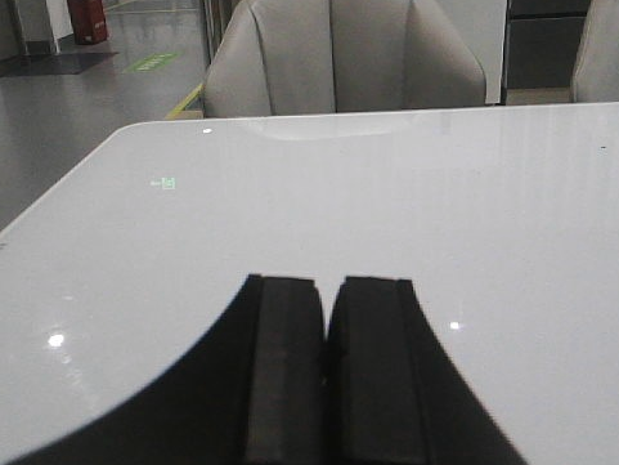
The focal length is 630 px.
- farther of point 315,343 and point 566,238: point 566,238
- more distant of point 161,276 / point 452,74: point 452,74
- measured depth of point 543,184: 24.7 inches
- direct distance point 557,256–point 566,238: 1.4 inches
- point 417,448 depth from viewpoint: 2.9 inches
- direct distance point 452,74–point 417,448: 40.7 inches
